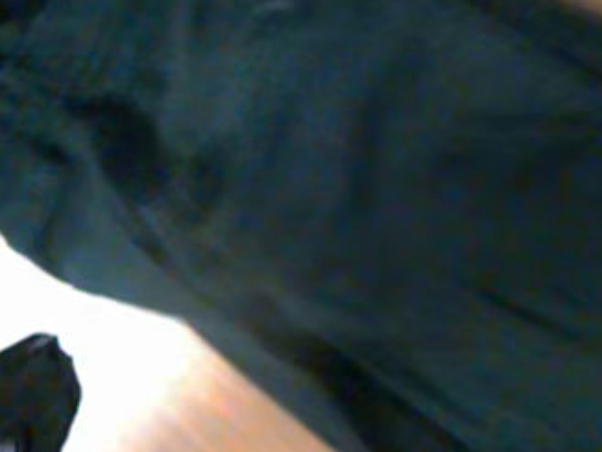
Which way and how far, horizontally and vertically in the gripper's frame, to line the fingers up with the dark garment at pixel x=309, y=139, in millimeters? It's 20 millimeters to the left and 46 millimeters down in the gripper's frame.
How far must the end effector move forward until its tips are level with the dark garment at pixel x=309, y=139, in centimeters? It's 19.3 centimeters.
